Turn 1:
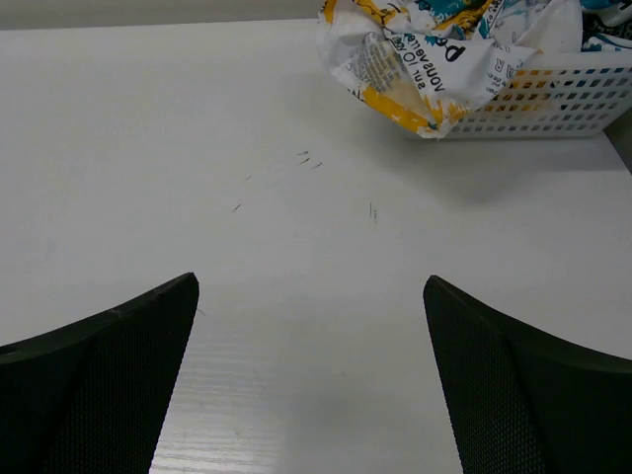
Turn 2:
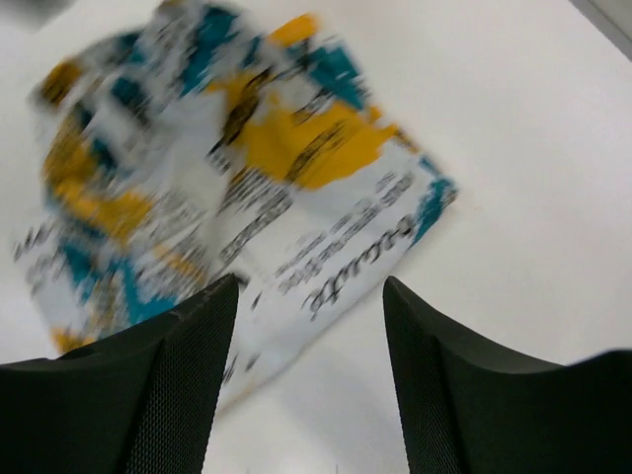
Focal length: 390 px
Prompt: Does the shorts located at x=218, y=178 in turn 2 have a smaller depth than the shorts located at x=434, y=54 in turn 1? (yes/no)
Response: No

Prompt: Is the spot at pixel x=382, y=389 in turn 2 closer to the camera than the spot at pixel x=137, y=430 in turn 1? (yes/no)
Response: No

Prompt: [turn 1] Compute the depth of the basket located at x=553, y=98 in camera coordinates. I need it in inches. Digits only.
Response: 12.4

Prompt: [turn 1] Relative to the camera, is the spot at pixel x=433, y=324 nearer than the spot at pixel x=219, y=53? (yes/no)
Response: Yes

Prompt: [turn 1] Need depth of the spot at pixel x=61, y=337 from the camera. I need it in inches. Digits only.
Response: 3.4

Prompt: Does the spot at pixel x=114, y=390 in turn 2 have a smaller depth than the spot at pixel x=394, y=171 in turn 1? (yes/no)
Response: Yes

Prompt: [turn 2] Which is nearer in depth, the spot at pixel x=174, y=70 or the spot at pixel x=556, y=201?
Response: spot at pixel x=174, y=70

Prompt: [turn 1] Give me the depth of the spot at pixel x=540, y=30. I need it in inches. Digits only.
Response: 11.5

